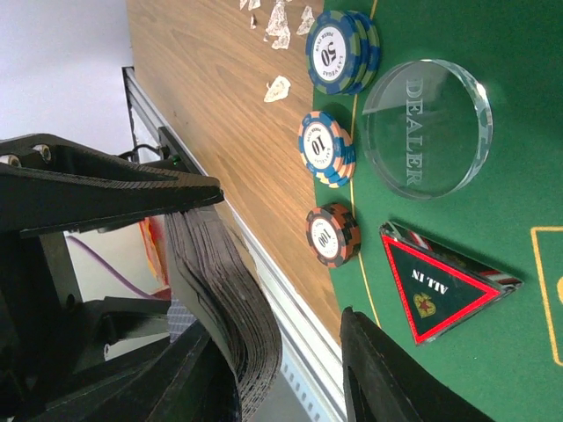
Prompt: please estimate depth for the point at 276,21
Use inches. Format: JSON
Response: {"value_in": 8.9}

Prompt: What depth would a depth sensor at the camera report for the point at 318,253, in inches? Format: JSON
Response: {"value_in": 9.0}

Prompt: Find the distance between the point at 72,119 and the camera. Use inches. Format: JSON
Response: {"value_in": 25.3}

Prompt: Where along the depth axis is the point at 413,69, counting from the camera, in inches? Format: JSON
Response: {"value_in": 5.6}

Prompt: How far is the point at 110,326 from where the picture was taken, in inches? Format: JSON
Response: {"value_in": 6.2}

